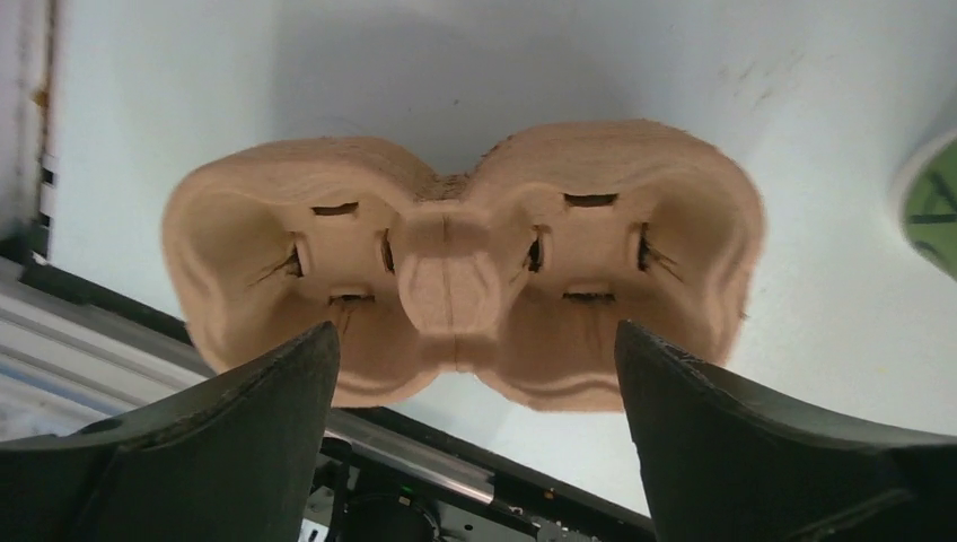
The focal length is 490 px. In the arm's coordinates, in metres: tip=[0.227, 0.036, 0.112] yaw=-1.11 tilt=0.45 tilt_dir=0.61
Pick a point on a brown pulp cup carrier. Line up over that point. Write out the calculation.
Brown pulp cup carrier: at (476, 271)
Spot straight below the gripper: (481, 290)
Offset right in the image ≈ -0.002 m
Offset up in the image ≈ 0.008 m
Image right, in the arm's axes = (cos(yaw), sin(yaw)) = (cos(-1.11), sin(-1.11)) = (0.445, -0.896)
Image up, in the arm's axes = (-sin(yaw), cos(yaw)) = (0.896, 0.445)
Move = offset right × image right + offset up × image up = -0.002 × (0.445, -0.896) + 0.008 × (0.896, 0.445) = (0.006, 0.005) m
Target = tip + move = (0.227, 0.036) + (0.006, 0.005) = (0.233, 0.041) m
Length of the move = √(0.006² + 0.005²) = 0.008 m
Already lined up (within 0.02 m)? 0.008 < 0.02, so yes
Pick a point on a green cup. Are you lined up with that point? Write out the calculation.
Green cup: at (925, 185)
Spot straight below the gripper: (481, 290)
Offset right in the image ≈ 0.186 m
Offset up in the image ≈ 0.025 m
Image right, in the arm's axes = (cos(yaw), sin(yaw)) = (cos(-1.11), sin(-1.11)) = (0.445, -0.896)
Image up, in the arm's axes = (-sin(yaw), cos(yaw)) = (0.896, 0.445)
Move = offset right × image right + offset up × image up = 0.186 × (0.445, -0.896) + 0.025 × (0.896, 0.445) = (0.105, -0.156) m
Target = tip + move = (0.227, 0.036) + (0.105, -0.156) = (0.332, -0.120) m
Length of the move = √(0.105² + (-0.156)²) = 0.188 m
Lined up (within 0.02 m)? 0.188 ≥ 0.02, so no
